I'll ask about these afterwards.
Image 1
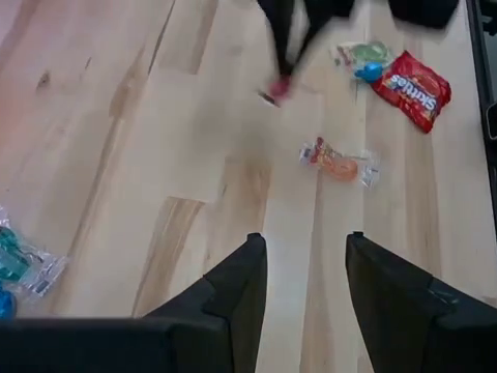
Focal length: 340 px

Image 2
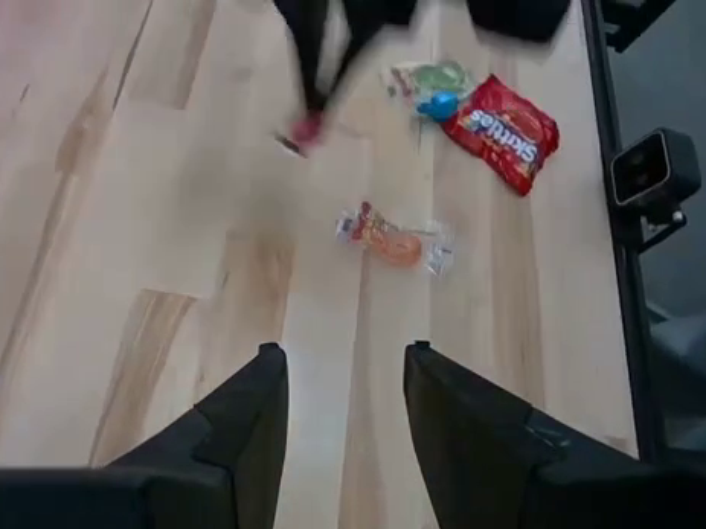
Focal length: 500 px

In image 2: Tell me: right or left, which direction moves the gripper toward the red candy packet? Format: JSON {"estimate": "right"}
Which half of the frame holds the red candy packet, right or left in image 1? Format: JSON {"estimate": "right"}
